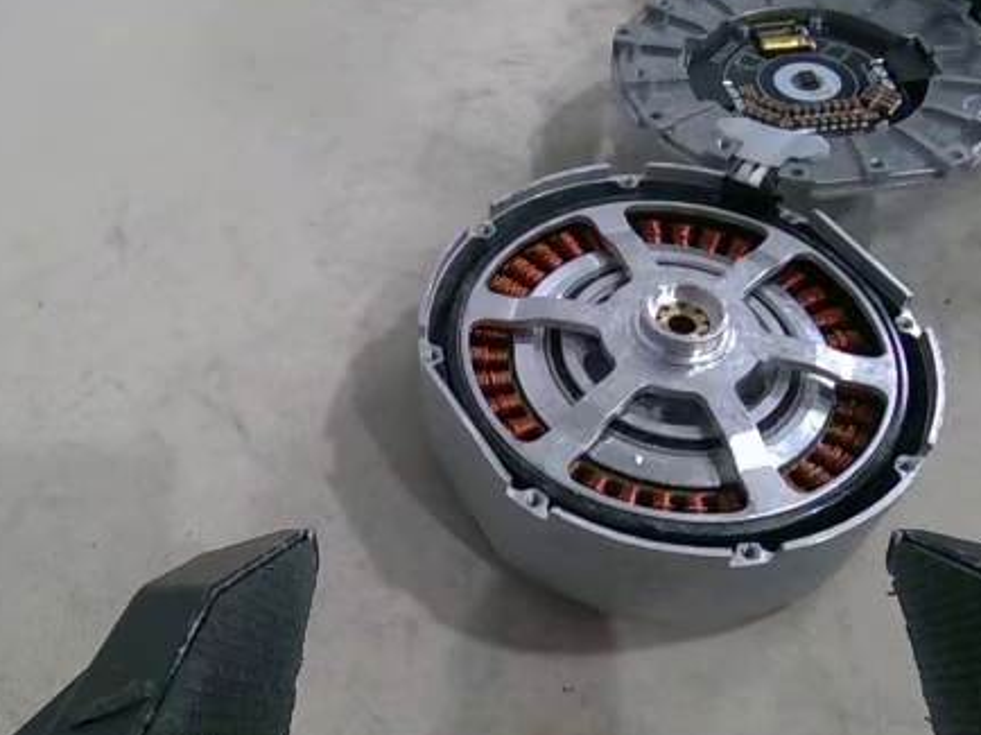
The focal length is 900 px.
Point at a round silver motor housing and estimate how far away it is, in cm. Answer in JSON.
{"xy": [649, 514], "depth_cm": 14.4}
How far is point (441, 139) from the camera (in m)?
0.229
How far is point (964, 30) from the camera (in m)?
0.215
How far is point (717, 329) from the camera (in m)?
0.157
